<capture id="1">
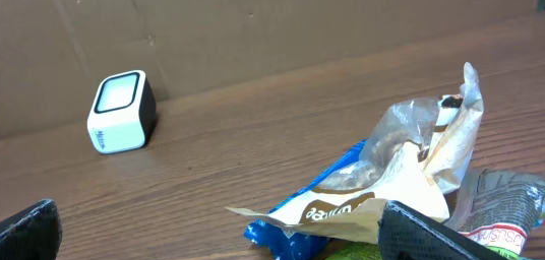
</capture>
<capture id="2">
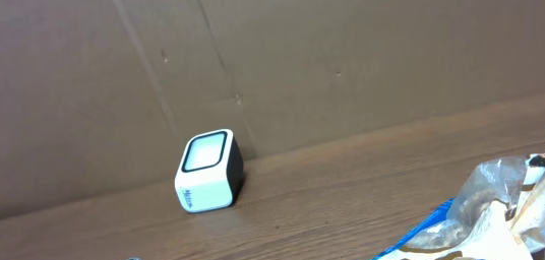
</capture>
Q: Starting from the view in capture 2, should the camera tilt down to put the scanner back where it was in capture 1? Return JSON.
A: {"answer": "yes"}
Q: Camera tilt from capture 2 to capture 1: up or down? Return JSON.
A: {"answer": "down"}
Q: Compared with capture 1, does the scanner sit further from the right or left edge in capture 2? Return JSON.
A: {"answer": "left"}
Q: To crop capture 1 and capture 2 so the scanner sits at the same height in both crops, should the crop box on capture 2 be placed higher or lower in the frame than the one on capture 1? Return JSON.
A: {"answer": "lower"}
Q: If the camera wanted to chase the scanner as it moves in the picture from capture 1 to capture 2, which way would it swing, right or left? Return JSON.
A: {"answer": "right"}
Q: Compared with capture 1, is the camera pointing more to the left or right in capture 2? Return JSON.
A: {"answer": "left"}
